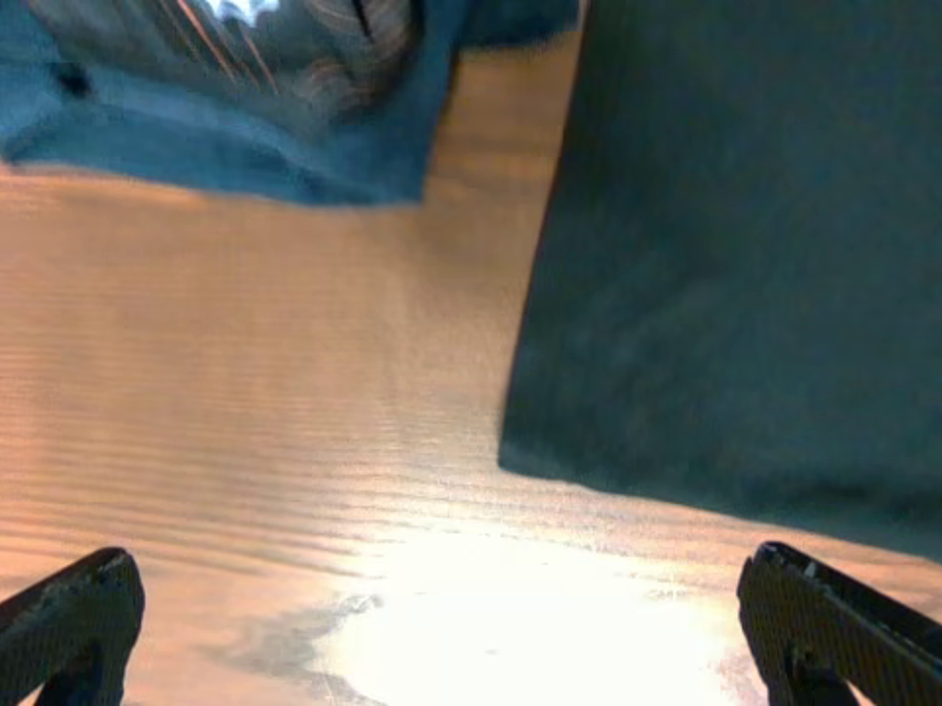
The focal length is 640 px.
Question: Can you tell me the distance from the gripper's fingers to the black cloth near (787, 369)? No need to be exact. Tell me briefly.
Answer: Around 10 inches, I'd say.

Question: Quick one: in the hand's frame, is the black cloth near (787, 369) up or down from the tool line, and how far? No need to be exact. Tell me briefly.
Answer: Move the gripper 2 inches down.

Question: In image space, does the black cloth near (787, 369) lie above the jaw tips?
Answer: Yes.

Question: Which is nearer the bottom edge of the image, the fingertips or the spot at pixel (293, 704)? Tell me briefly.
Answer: The spot at pixel (293, 704) is nearer the bottom of the image than the fingertips.

